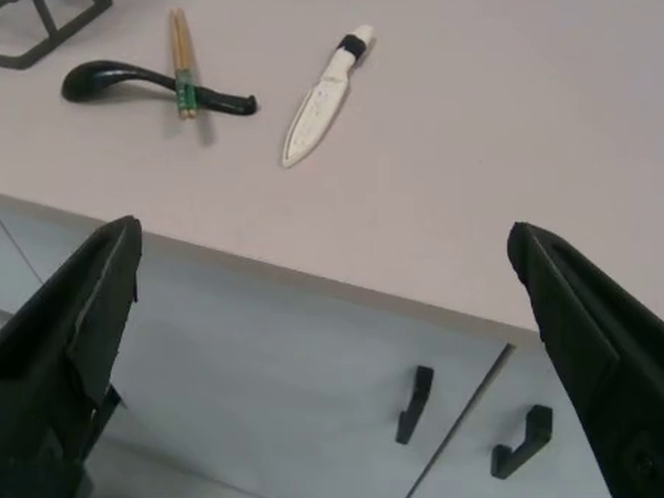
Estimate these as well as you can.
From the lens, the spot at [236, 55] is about 16.8 inches away.
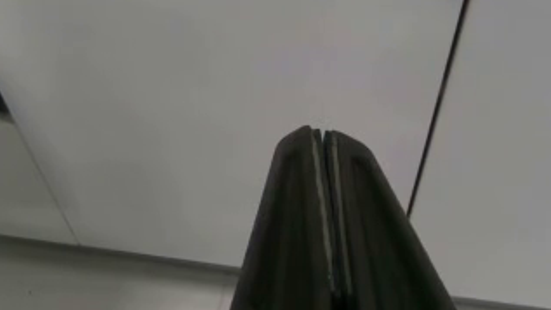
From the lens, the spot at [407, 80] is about 16.8 inches away.
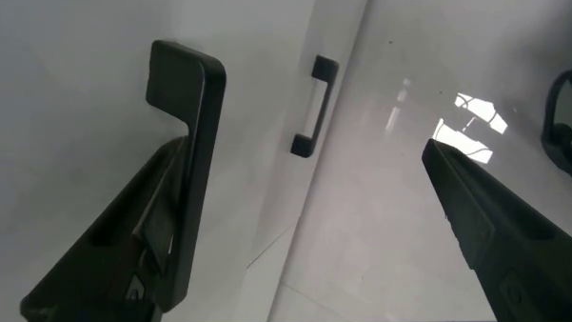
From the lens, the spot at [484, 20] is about 14.3 inches away.
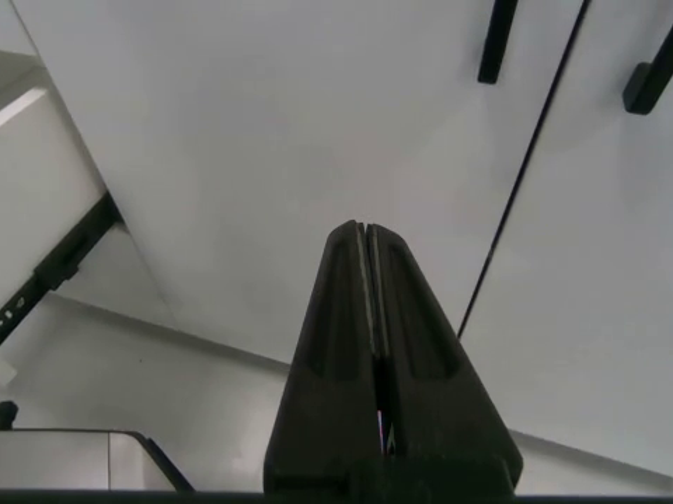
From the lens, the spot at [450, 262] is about 15.4 inches away.
